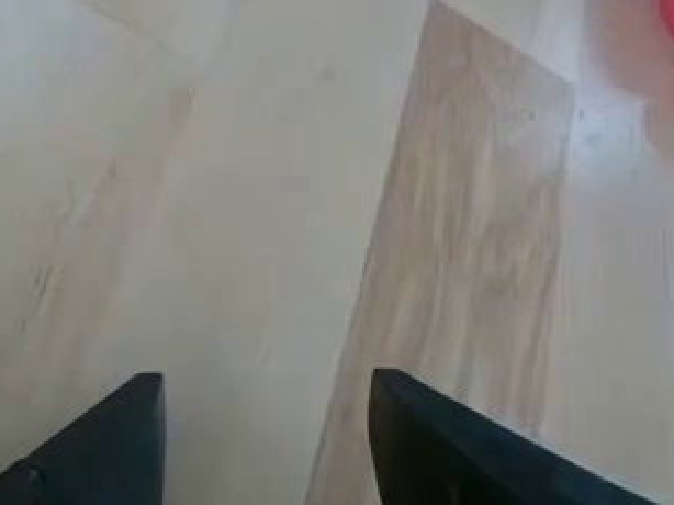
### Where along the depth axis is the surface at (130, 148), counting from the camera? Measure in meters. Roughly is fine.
0.12 meters

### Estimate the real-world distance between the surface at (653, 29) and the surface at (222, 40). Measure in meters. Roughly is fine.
0.14 meters

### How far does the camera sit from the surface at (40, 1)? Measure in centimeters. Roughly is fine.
12 centimeters

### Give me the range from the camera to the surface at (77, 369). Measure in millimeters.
103 millimeters

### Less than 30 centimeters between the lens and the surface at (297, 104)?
yes

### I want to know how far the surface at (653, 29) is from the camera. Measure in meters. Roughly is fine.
0.23 meters

